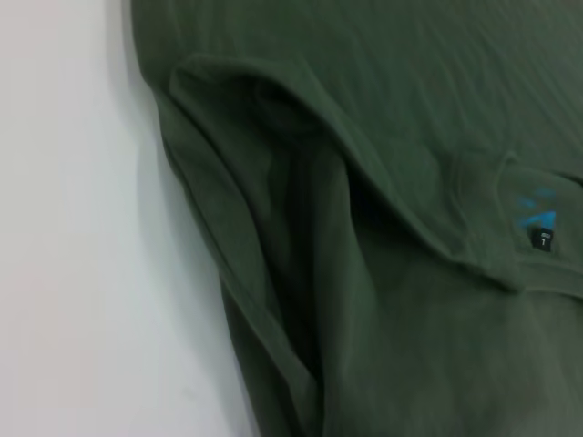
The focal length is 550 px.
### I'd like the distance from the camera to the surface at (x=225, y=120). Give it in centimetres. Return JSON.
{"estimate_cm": 21.4}

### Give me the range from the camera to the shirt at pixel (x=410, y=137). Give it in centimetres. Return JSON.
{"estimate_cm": 30.9}

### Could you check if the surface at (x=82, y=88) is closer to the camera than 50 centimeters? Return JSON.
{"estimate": true}

